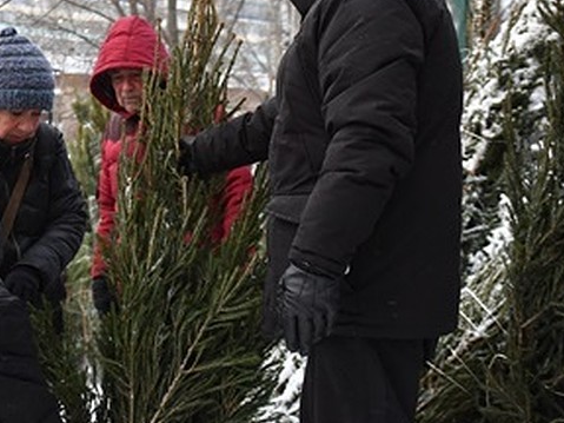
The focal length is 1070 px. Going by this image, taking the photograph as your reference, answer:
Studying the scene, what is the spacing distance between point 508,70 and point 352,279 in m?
1.51

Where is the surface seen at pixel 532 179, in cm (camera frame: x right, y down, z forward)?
(71, -9, 319)

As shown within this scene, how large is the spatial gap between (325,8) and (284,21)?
25447 millimetres

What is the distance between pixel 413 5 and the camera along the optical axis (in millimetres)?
2578

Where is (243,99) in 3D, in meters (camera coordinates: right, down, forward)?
(-0.12, -0.34, 3.27)

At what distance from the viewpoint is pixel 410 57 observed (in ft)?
8.23

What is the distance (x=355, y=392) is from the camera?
266 cm

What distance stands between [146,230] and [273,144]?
0.44m

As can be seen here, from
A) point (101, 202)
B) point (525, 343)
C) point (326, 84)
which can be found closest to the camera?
point (326, 84)

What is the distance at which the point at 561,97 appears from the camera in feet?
10.5

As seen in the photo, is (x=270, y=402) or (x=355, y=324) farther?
(x=270, y=402)

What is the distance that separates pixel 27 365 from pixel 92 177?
525cm

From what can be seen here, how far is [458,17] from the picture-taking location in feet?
21.7

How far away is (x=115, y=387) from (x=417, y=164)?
102cm

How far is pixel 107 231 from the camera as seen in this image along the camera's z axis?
361 centimetres

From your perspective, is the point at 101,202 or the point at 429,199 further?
the point at 101,202

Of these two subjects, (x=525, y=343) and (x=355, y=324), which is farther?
(x=525, y=343)

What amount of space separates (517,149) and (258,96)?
36.7 feet

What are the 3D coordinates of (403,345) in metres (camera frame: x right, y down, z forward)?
(0.30, 0.34, 2.72)

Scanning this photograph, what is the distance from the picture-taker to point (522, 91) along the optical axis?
375cm

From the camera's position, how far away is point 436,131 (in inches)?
105

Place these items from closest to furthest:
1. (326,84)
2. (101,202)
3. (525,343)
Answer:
(326,84)
(525,343)
(101,202)

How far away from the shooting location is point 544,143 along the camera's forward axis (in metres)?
3.16
